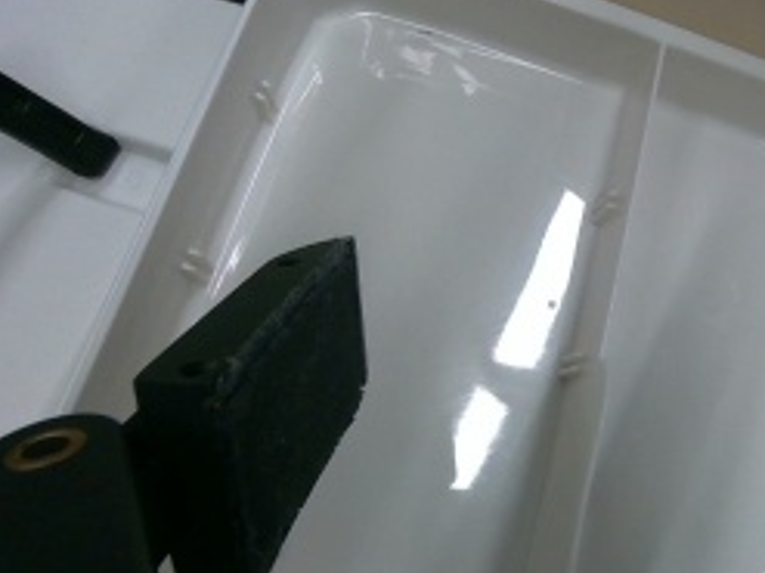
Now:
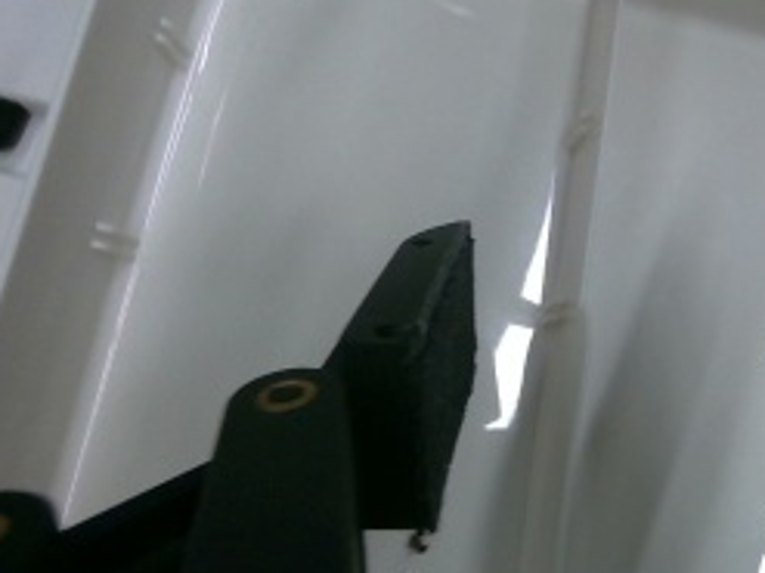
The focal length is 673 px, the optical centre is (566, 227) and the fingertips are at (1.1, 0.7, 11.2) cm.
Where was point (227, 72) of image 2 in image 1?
[306, 129]
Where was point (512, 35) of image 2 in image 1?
[553, 119]
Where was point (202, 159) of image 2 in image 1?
[277, 202]
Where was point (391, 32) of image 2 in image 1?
[450, 107]
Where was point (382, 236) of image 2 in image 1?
[428, 285]
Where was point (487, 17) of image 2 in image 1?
[534, 101]
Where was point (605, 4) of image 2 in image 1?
[636, 101]
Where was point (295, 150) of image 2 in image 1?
[359, 201]
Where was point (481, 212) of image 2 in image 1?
[514, 270]
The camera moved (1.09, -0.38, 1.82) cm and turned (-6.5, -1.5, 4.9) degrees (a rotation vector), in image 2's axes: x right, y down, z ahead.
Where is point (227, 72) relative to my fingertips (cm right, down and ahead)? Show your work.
Same point in image 1: (306, 129)
Lens distortion: small
Corrected for the turn = (306, 129) rotated by (6.5, 1.5, -4.9) degrees = (310, 73)
Parallax in x = 310 − 227 = 83 px
Pixels from centre = 310 − 566 = -256 px
Depth = (focal length × move right − pixels from centre × move ahead) ÷ parallax = (673 × 1.09 − (-256) × 1.82) ÷ 83 = (733.57 − (-465.92)) ÷ 83 = 1199.49 ÷ 83 = 14.5 cm
Right of the camera = (x − centre x) × depth ÷ focal length = (227 − 566) × 14.5 ÷ 673 = -7.3 cm
Down from the camera = (y − centre y) × depth ÷ focal length = (72 − 227) × 14.5 ÷ 673 = -3.3 cm
From the fingertips = (right, down, depth) − fingertips = (-7.3, -3.3, 14.5) − (1.1, 0.7, 11.2) = (-8.4, -4.0, 3.3) cm
Between the fingers? no
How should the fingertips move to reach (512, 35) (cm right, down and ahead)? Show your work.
Same point in image 1: (553, 119)
Lens distortion: small
Corrected for the turn = (553, 119) rotated by (6.5, 1.5, -4.9) degrees = (558, 40)
Parallax in x = 558 − 512 = 46 px
Pixels from centre = 558 − 566 = -8 px
Depth = (focal length × move right − pixels from centre × move ahead) ÷ parallax = (673 × 1.09 − (-8) × 1.82) ÷ 46 = (733.57 − (-14.56)) ÷ 46 = 748.13 ÷ 46 = 16.3 cm
Right of the camera = (x − centre x) × depth ÷ focal length = (512 − 566) × 16.3 ÷ 673 = -1.3 cm
Down from the camera = (y − centre y) × depth ÷ focal length = (35 − 227) × 16.3 ÷ 673 = -4.7 cm
From the fingertips = (right, down, depth) − fingertips = (-1.3, -4.7, 16.3) − (1.1, 0.7, 11.2) = (-2.4, -5.4, 5.1) cm
Between the fingers? no
